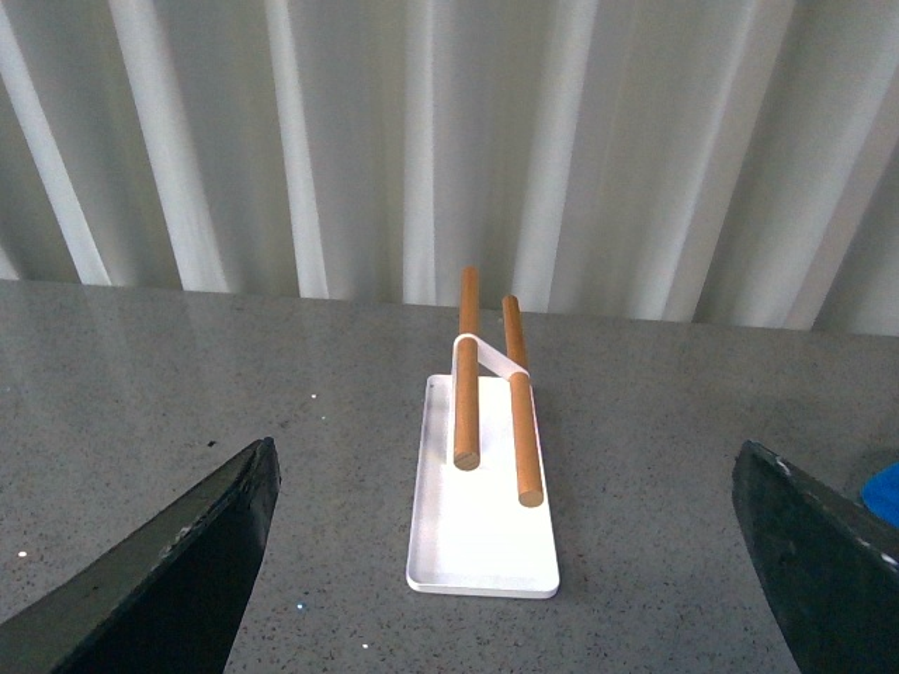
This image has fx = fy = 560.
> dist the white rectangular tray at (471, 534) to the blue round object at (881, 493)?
Approximately 34.7 centimeters
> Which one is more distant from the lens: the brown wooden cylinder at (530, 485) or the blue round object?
The blue round object
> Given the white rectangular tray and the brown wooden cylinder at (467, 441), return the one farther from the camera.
The white rectangular tray
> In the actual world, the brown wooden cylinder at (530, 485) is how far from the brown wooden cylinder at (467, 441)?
Approximately 4.7 centimeters
